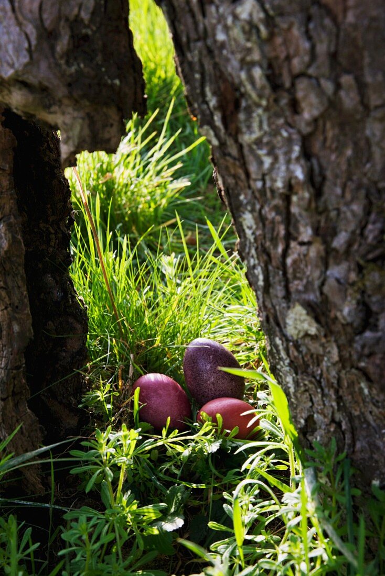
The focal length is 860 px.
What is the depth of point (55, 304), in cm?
64.6
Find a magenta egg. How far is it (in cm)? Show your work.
Pixel: (162, 401)
Endpoints: (140, 376), (186, 427)
Span in the image = √((186 − 140)² + (427 − 376)²) = 69 px
True span ≈ 5.3 cm
Distance = focal length × true span / span in the image = 860 × 5.3 / 69 = 66.1 cm
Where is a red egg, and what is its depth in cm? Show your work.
Pixel: (231, 415)
Endpoints: (205, 403), (256, 425)
Span in the image = √((256 − 205)² + (425 − 403)²) = 56 px
True span ≈ 4.2 cm
Distance = focal length × true span / span in the image = 860 × 4.2 / 56 = 64.5 cm
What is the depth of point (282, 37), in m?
0.47
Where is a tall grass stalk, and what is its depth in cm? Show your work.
Pixel: (98, 247)
Endpoints: (74, 166), (122, 337)
Span in the image = √((122 − 74)² + (337 − 166)²) = 178 px
True span ≈ 13.7 cm
Distance = focal length × true span / span in the image = 860 × 13.7 / 178 = 66.2 cm
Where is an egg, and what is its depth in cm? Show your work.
Pixel: (210, 372)
Endpoints: (191, 342), (233, 397)
Span in the image = √((233 − 191)² + (397 − 342)²) = 69 px
True span ≈ 5.5 cm
Distance = focal length × true span / span in the image = 860 × 5.5 / 69 = 68.6 cm
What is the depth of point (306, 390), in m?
0.55
